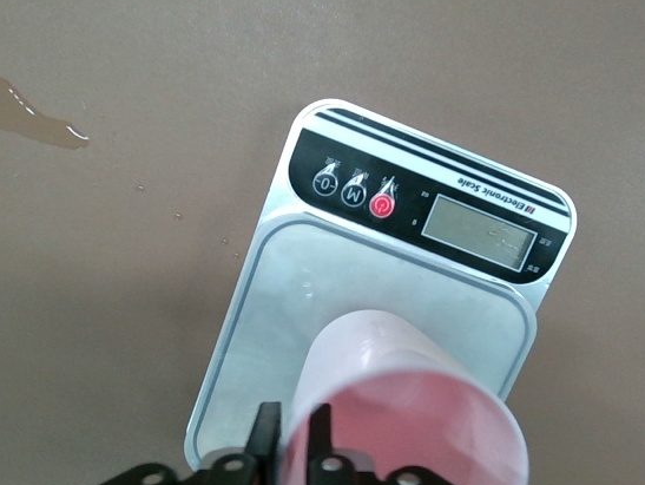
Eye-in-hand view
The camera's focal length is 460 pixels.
If I'm looking through this camera, how far away is the surface at (399, 428)?
Answer: 20.0 centimetres.
what is distance of the surface at (250, 131) to the camera
Answer: 23.4 centimetres.
Checking: how far is the surface at (208, 149) from my camera right now?
Answer: 23.5 centimetres.
i need the depth for the surface at (85, 135)
Answer: 23.4 centimetres.
In terms of distance from the camera, does the surface at (313, 24) exceed the surface at (236, 473)?
Answer: Yes.
please estimate depth for the surface at (58, 386)
Answer: 25.8 centimetres.
